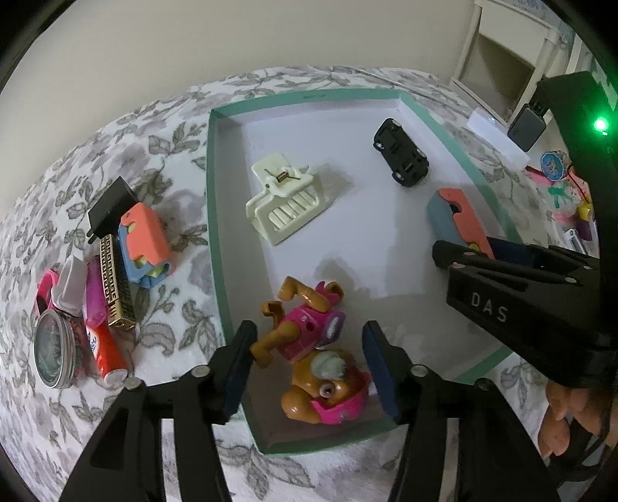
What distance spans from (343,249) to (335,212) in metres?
0.031

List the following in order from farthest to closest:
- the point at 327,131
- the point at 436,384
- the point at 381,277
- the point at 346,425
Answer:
the point at 327,131 → the point at 381,277 → the point at 346,425 → the point at 436,384

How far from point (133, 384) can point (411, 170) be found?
0.720 feet

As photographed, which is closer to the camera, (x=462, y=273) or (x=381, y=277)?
(x=462, y=273)

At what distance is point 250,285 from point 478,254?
142 millimetres

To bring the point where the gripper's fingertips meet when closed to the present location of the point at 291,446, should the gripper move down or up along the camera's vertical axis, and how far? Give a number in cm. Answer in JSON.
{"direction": "down", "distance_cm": 5.6}

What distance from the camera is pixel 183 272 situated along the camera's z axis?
157 mm

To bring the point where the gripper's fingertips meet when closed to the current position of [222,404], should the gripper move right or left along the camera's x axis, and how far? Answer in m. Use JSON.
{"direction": "left", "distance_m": 0.028}

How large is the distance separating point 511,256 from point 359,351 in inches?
5.09

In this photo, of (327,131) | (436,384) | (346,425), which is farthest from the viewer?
(327,131)

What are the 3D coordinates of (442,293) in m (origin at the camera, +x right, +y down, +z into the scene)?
(0.096, 0.020, 0.150)

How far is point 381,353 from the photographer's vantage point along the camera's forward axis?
8.9 cm

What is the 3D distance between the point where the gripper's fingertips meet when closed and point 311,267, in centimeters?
4.2

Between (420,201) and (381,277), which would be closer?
(381,277)

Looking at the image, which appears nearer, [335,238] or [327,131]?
[335,238]

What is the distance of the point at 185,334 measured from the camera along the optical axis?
5.49 inches

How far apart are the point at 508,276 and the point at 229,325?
0.446 ft

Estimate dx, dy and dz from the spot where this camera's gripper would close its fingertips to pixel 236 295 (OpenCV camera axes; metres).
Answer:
(-0.046, -0.015, 0.018)

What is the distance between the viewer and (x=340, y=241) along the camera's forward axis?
164 mm

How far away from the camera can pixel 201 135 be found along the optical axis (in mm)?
220

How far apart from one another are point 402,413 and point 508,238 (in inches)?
7.22

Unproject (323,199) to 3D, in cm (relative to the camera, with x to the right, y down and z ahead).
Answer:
(1.1, -4.7, 16.5)

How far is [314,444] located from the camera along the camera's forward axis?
0.094m

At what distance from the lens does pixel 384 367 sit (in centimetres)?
8.2

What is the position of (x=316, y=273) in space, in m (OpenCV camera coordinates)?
(0.006, 0.005, 0.155)

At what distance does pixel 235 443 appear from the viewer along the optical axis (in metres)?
0.112

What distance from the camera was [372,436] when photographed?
0.092 metres
